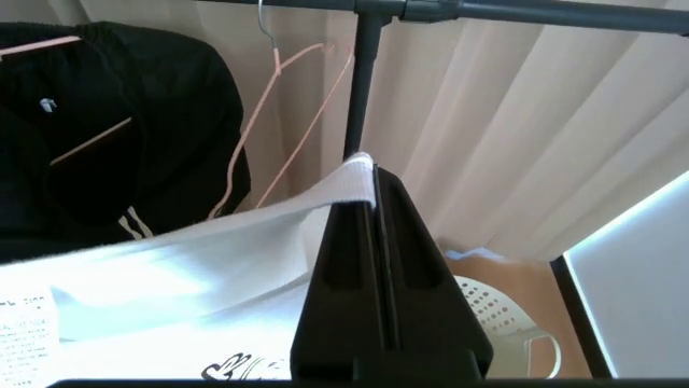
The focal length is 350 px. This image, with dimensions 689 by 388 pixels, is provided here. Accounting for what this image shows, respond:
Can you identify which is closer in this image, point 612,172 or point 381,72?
point 381,72

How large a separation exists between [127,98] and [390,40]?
0.438m

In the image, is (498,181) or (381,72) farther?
(498,181)

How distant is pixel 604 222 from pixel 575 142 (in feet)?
1.596

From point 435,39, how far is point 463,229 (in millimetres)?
758

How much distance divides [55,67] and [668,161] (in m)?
1.243

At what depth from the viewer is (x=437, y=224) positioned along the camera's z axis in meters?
1.199

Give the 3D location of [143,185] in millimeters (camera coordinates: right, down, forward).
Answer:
(-303, -11, 530)

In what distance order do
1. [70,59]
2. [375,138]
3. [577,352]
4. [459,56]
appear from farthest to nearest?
[577,352] → [375,138] → [459,56] → [70,59]

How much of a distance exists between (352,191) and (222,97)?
0.528m

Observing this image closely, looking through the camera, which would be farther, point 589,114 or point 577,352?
point 577,352

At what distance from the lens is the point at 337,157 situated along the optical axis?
913mm

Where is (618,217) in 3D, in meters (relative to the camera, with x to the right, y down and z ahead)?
(0.885, 0.079, 1.131)

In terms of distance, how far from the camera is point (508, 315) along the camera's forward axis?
107.1 centimetres

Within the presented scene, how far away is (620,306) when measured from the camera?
114.5cm

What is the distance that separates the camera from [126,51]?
1.430 feet

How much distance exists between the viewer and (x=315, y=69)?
688 millimetres

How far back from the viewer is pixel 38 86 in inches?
16.20

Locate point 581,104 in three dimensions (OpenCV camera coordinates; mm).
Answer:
(496, -185, 733)

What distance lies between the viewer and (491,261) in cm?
139.9

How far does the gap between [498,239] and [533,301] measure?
28.9 centimetres

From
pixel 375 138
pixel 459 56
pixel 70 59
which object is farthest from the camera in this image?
pixel 375 138

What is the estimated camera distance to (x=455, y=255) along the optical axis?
1.397 metres
